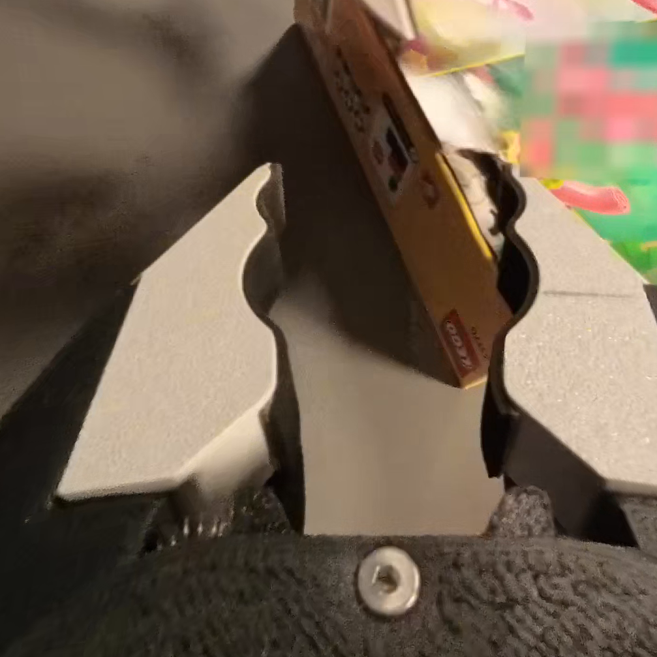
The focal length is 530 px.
Depth-wise, pixel (52,353) or pixel (52,460): which comes first? Answer in a sentence.
=> Measured from the camera, the closer of pixel (52,353) and pixel (52,460) is pixel (52,460).
camera distance: pixel (515,211) less than pixel (485,38)? Write 1 for yes and 0 for no.
=> 1
Measure the straight-line distance from pixel (515,211) to pixel (290,39). I need it in cm. Answer in a sentence.
=> As the crow flies, pixel (515,211) to pixel (290,39) is 18cm.
